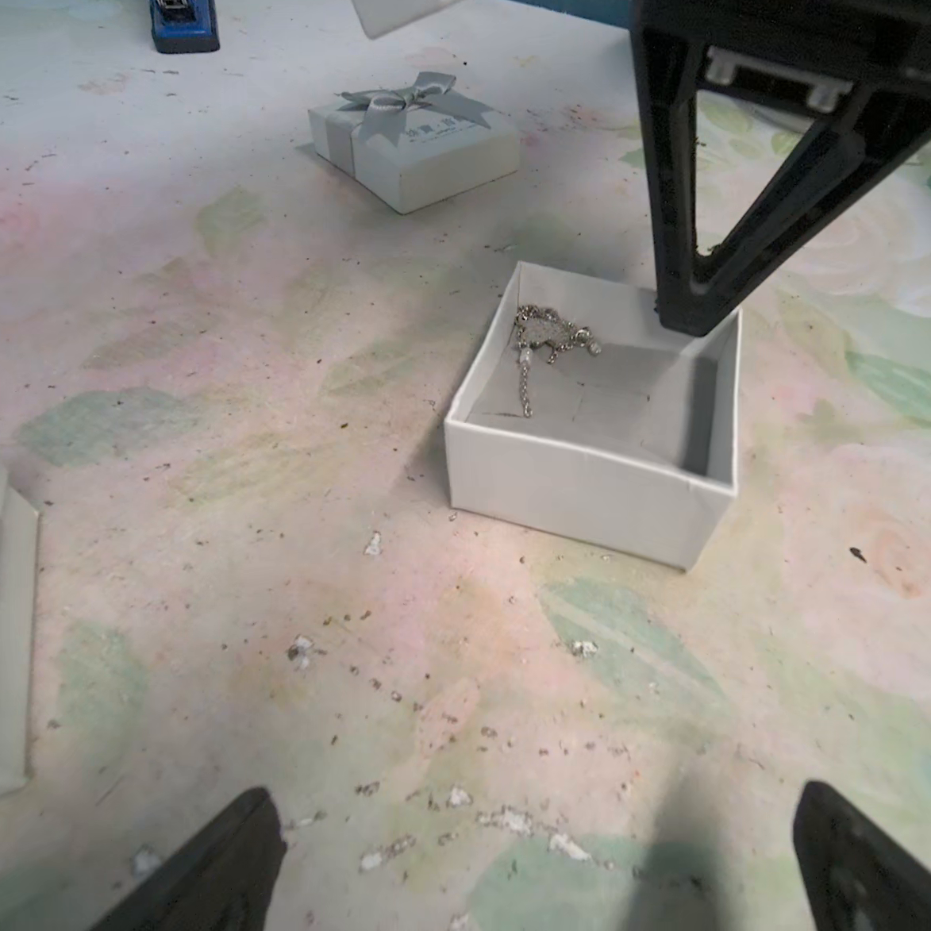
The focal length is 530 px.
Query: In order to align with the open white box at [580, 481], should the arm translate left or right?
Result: Easy: right.
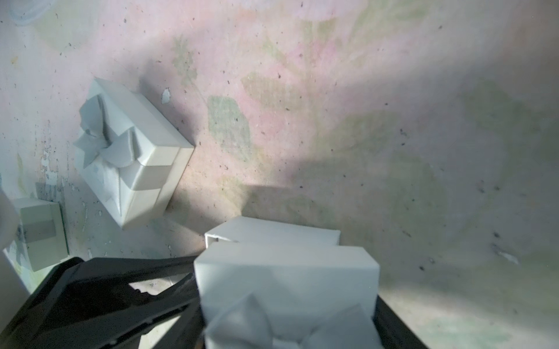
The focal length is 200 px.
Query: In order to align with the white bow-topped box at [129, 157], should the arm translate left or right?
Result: Easy: left.
